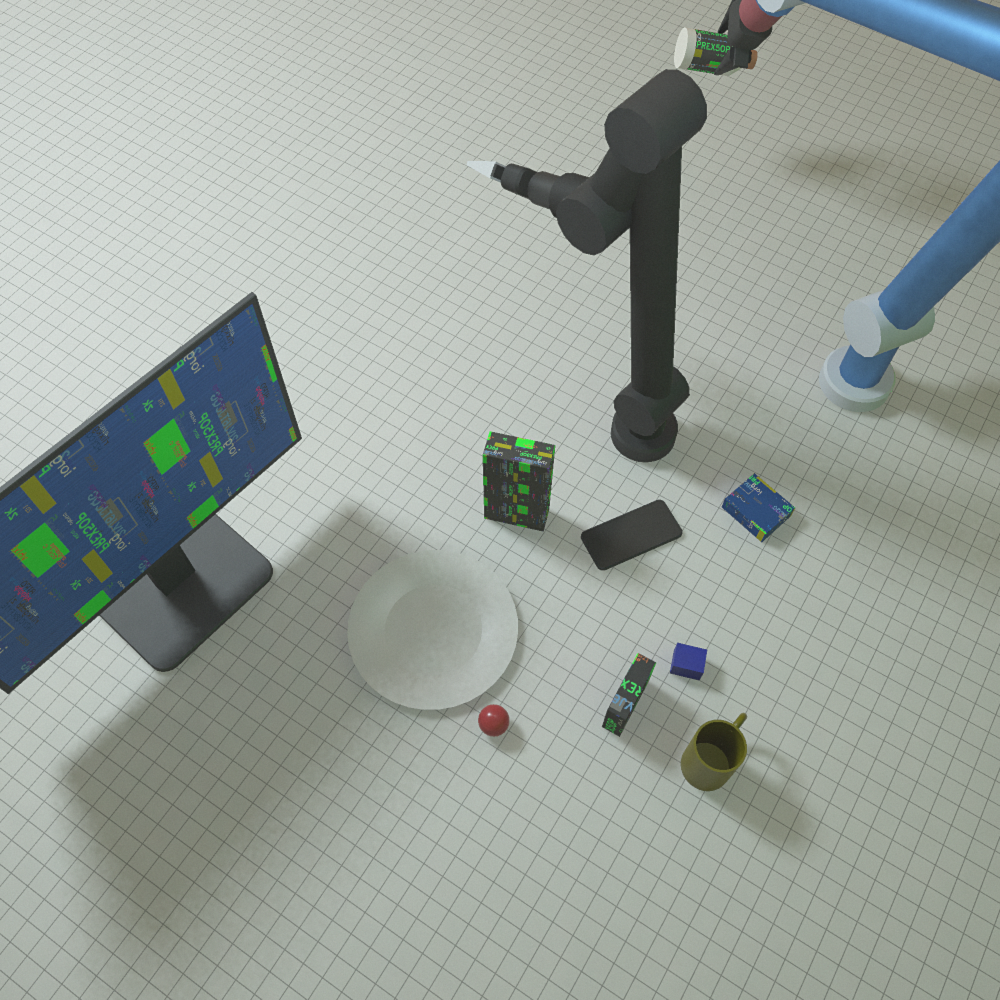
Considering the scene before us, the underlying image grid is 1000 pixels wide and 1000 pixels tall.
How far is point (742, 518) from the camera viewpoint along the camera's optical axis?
1494 mm

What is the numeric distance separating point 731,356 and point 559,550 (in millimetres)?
469

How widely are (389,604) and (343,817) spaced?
0.990 feet

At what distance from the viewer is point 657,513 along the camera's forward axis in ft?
4.950

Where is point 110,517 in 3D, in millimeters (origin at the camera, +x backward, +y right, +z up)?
(-1212, -475, -21)

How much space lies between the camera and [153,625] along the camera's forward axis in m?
1.417

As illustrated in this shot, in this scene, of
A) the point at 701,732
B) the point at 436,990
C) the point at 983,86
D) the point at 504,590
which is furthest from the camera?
the point at 983,86

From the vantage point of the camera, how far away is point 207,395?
1217 mm

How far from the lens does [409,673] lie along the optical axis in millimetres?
1388

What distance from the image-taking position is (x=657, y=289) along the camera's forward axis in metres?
1.275

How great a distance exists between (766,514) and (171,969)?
1.008 meters

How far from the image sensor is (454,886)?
1258 millimetres

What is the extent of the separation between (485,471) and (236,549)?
0.398m

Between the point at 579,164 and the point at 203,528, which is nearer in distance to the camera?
the point at 203,528

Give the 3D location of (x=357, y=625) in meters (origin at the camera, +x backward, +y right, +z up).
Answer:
(-1.414, -0.203, -0.179)

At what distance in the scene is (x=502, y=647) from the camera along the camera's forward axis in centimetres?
139.9

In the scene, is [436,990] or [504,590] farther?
[504,590]
